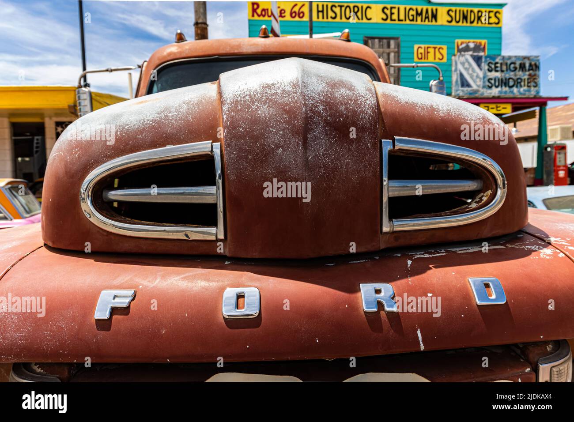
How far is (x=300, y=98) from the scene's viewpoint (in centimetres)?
130

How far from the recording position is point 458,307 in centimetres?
121

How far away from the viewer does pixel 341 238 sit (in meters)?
1.34

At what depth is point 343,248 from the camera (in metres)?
1.35

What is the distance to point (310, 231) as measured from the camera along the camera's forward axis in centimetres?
130

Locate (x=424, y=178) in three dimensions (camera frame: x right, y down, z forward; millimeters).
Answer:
(608, -143, 1770)

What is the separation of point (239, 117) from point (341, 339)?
29.6 inches

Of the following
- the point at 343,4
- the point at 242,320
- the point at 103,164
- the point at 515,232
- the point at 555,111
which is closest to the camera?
the point at 242,320

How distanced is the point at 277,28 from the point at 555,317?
4.53 metres

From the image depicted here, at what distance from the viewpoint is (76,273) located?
1278 mm

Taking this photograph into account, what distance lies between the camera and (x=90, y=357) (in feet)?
3.69

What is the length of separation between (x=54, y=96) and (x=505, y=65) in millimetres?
13603

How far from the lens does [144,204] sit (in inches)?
63.5

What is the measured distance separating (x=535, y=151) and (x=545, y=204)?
9.98 m

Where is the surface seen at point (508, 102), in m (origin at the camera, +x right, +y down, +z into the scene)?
(6.87, -3.36, 12.44)

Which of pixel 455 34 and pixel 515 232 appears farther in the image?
pixel 455 34

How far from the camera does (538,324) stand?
1.22m

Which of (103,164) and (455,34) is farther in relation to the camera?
(455,34)

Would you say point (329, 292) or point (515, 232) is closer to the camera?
point (329, 292)

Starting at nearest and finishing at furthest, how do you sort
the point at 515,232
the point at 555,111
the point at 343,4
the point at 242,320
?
the point at 242,320, the point at 515,232, the point at 343,4, the point at 555,111

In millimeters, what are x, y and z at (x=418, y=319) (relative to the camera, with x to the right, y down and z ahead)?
(386, 319, 1176)

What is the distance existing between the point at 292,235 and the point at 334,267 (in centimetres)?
17
